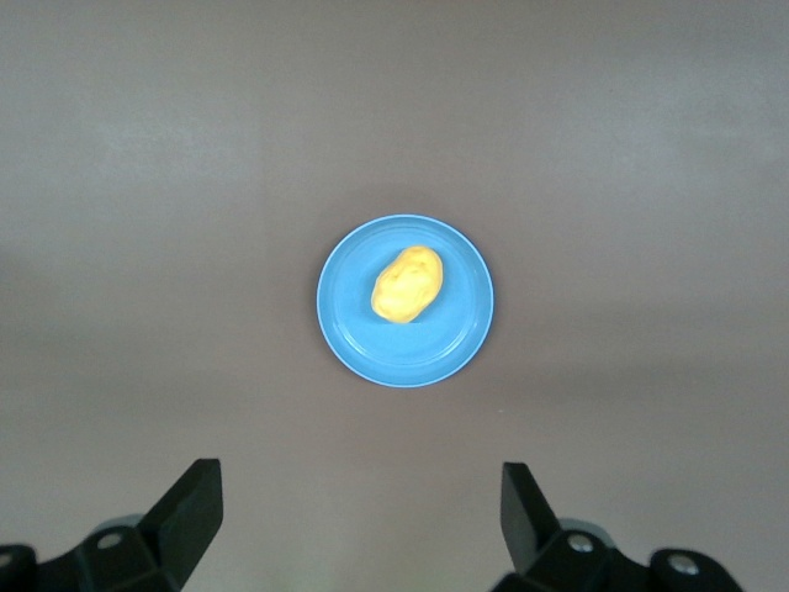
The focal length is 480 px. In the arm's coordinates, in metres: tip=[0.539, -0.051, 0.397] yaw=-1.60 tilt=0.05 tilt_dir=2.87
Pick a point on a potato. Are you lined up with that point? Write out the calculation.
Potato: pixel (407, 283)
Spot straight below the gripper: (388, 299)
Error right in the picture ≈ 0.020 m
Error up in the picture ≈ 0.018 m
Picture right, in the arm's axes = (cos(yaw), sin(yaw)) = (cos(-1.60), sin(-1.60)) = (-0.029, -1.000)
Picture up, in the arm's axes = (-sin(yaw), cos(yaw)) = (1.000, -0.029)
Move = error right × picture right + error up × picture up = 0.020 × (-0.029, -1.000) + 0.018 × (1.000, -0.029) = (0.017, -0.021) m
Target = tip + move = (0.539, -0.051) + (0.017, -0.021) = (0.556, -0.072) m
Length of the move = √(0.017² + (-0.021)²) = 0.027 m
Lined up (within 0.02 m)? 0.027 ≥ 0.02, so no
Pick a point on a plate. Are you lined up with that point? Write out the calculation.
Plate: pixel (351, 341)
Spot straight below the gripper: (388, 299)
Error right in the picture ≈ -0.045 m
Error up in the picture ≈ -0.056 m
Picture right, in the arm's axes = (cos(yaw), sin(yaw)) = (cos(-1.60), sin(-1.60)) = (-0.029, -1.000)
Picture up, in the arm's axes = (-sin(yaw), cos(yaw)) = (1.000, -0.029)
Move = error right × picture right + error up × picture up = -0.045 × (-0.029, -1.000) + (-0.056) × (1.000, -0.029) = (-0.055, 0.047) m
Target = tip + move = (0.539, -0.051) + (-0.055, 0.047) = (0.484, -0.004) m
Length of the move = √((-0.055)² + 0.047²) = 0.072 m
Lined up (within 0.02 m)? 0.072 ≥ 0.02, so no
